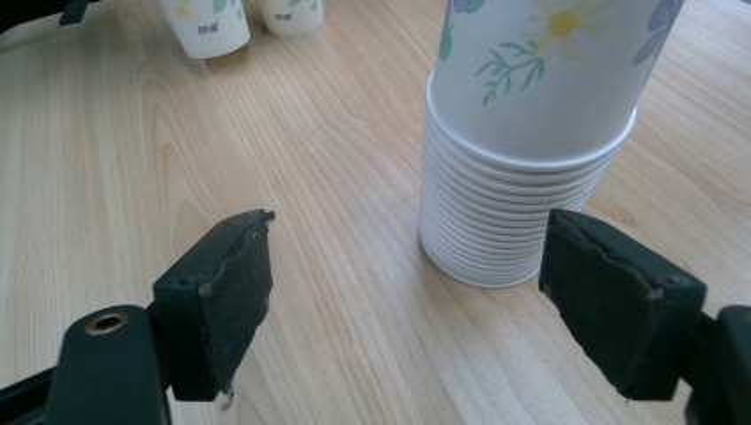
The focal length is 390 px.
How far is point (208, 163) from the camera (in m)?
0.261
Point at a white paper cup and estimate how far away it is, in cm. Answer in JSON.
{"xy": [208, 22], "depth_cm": 28.3}
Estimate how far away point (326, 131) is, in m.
0.270
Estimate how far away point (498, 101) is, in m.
0.110
